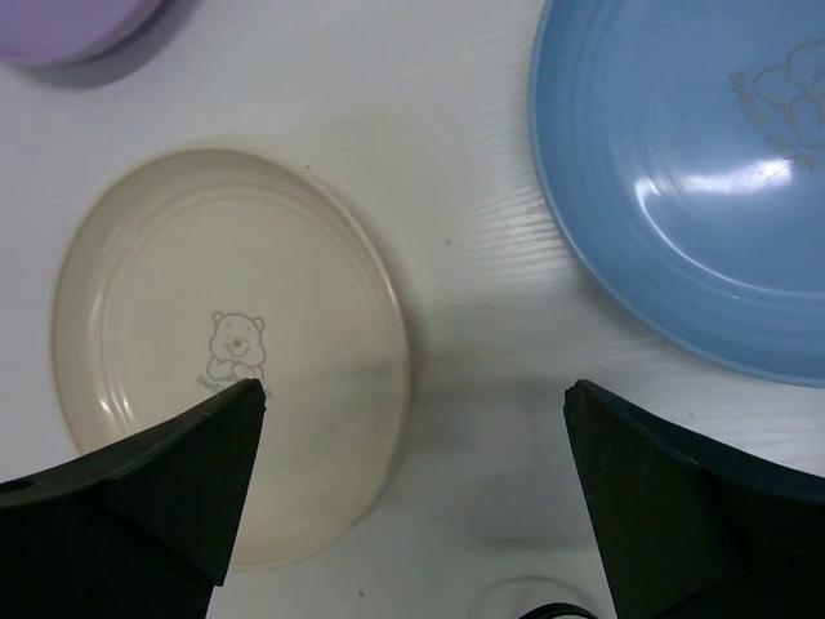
Input: Is the cream plate at pixel <219, 270> less than 6 centimeters from where the fingers end? Answer in JSON.
Output: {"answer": false}
Input: In this wrist-cam shot, is the blue plate at pixel <677, 112> on the left or the right side of the fingers? Answer in JSON.
Output: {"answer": "right"}
Input: Can you tell me the distance from the gripper's fingers to the lilac plate at pixel <41, 31> in cm? No need to be exact. Answer in JSON.
Output: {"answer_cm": 29}
Input: If the hand keeps moving straight where it points, how far until the fingertips are level with the blue plate at pixel <677, 112> in cm? No need to be exact. Answer in JSON.
Output: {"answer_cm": 10}
